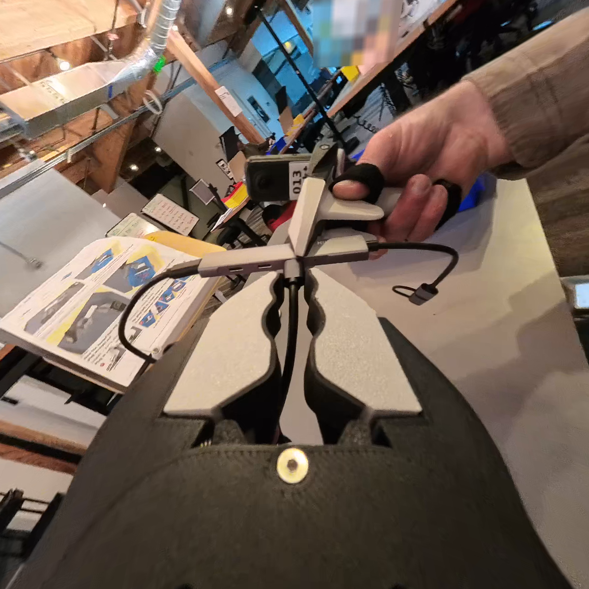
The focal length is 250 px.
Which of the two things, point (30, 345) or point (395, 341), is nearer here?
point (395, 341)

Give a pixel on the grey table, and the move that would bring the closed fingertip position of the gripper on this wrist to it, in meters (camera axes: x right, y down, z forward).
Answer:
(478, 366), offset (0.177, 0.080, 0.096)

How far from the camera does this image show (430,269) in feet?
1.146

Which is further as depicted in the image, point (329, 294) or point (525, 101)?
point (525, 101)

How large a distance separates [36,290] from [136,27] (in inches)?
211.81

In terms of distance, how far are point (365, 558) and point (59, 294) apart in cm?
70.8

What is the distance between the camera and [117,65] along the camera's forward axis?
10.577 feet

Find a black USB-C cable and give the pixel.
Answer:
[291, 318]

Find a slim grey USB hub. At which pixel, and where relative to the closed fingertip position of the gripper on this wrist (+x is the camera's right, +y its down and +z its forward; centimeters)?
[245, 263], offset (-3.1, -0.9, 1.2)

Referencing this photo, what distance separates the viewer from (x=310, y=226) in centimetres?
15.2

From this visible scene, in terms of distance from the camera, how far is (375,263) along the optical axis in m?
0.444

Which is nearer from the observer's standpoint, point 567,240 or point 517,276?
point 517,276

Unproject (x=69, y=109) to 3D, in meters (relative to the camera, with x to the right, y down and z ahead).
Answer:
(-2.577, -2.113, 2.826)

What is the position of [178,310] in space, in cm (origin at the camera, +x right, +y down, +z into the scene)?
(-22.2, 3.0, 47.2)

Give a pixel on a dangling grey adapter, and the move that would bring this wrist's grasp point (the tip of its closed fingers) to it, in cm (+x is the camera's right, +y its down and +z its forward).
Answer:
(424, 293), offset (12.6, 0.9, 9.8)

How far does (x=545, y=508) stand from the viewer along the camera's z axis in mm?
163

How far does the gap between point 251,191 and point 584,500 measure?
35.0 cm

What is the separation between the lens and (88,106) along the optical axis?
306.6 cm

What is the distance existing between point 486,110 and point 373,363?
8.49 inches

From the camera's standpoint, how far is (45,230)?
366.2 centimetres

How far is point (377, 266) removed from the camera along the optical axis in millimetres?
435
